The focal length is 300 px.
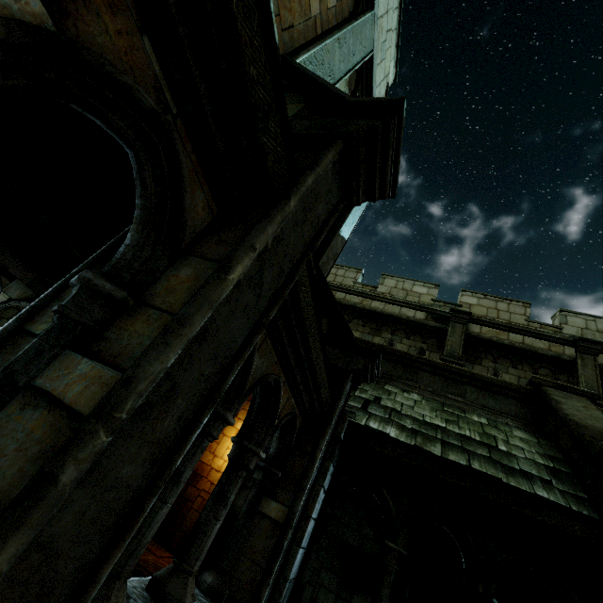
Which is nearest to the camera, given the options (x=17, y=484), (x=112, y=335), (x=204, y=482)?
(x=17, y=484)

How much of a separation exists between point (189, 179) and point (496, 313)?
1157 centimetres

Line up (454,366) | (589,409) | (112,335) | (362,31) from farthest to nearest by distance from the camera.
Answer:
1. (454,366)
2. (362,31)
3. (589,409)
4. (112,335)

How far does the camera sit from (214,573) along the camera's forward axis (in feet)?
10.1

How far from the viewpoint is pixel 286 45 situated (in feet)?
12.5

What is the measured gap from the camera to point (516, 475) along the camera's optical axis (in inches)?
152

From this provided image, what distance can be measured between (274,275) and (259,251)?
0.91 ft

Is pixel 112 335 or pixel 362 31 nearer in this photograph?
pixel 112 335

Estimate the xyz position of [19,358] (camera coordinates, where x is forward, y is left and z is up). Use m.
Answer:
(1.11, 1.04, -0.21)

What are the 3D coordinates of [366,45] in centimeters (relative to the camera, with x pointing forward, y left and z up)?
(547, -119, 464)

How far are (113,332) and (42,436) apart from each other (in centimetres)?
40

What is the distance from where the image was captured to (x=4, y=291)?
211 inches

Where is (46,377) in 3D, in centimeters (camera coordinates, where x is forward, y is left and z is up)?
(109, 92, -27)

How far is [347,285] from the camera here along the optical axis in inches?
483

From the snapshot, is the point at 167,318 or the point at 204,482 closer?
the point at 167,318

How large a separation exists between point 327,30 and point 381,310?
8.40 metres

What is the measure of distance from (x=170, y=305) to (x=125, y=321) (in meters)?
0.18

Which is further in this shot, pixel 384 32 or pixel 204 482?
pixel 204 482

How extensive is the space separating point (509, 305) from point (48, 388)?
12.5 meters

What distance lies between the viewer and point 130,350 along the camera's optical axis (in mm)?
1116

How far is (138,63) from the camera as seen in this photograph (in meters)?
1.12

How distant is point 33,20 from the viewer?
2.76ft

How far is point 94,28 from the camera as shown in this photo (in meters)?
0.97
